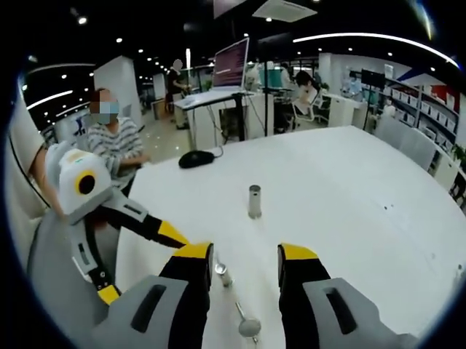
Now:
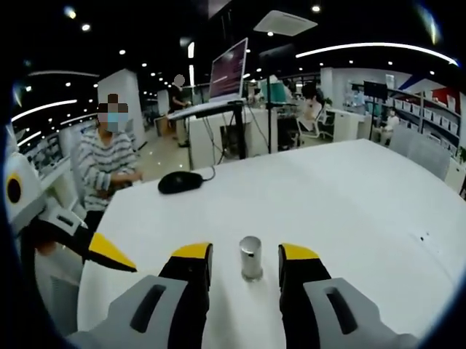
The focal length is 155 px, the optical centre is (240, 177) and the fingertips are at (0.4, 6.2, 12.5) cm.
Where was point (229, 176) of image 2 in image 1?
[235, 154]
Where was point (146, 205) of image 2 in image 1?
[168, 180]
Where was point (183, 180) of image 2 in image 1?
[198, 157]
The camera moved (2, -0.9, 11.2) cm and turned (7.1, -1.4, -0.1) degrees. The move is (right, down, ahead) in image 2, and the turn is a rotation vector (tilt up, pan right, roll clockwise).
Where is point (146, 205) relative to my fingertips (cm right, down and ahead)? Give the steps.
Match in image 1: (168, 180)
Lens distortion: too large to triangulate
Estimated depth ~ 28.9 cm
Right of the camera ~ -20.6 cm
Down from the camera ~ 6.1 cm
From the fingertips = (right, down, depth) - fingertips = (-20.6, 6.1, 28.9) - (0.4, 6.2, 12.5) = (-21.0, -0.1, 16.4) cm
Between the fingers? no
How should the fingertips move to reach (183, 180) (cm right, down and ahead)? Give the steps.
Match in image 1: (198, 157)
Lens distortion: too large to triangulate
Estimated depth ~ 33.0 cm
Right of the camera ~ -12.9 cm
Down from the camera ~ 0.7 cm
From the fingertips = (right, down, depth) - fingertips = (-12.9, 0.7, 33.0) - (0.4, 6.2, 12.5) = (-13.3, -5.5, 20.5) cm
Between the fingers? no
